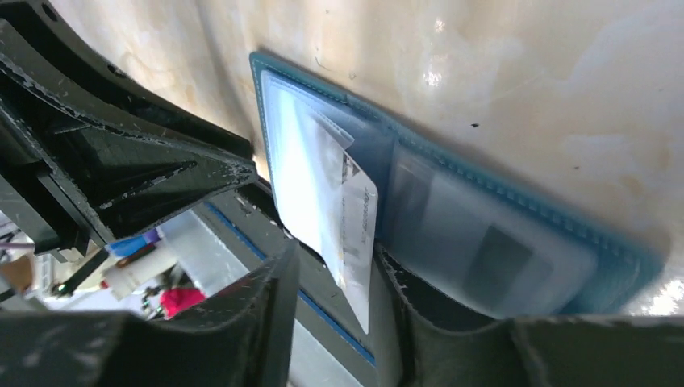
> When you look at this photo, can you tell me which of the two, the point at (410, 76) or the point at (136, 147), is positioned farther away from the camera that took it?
The point at (136, 147), by depth.
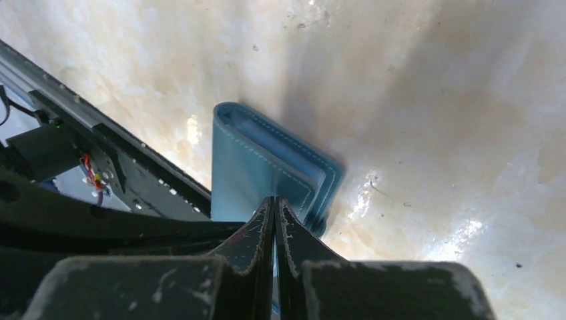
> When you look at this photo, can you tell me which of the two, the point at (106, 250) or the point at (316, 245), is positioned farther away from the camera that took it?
The point at (106, 250), by depth.
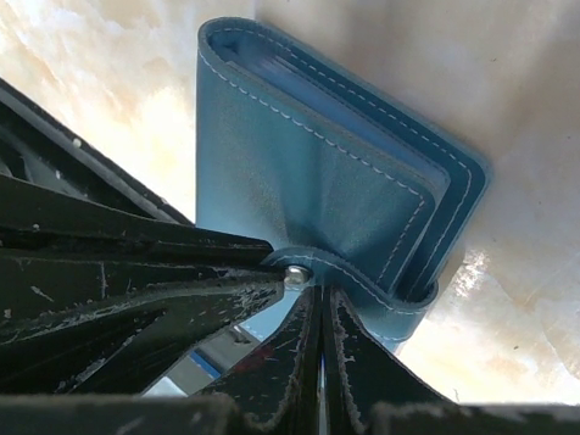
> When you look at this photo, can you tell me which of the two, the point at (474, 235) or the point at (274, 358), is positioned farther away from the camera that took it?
The point at (474, 235), by depth.
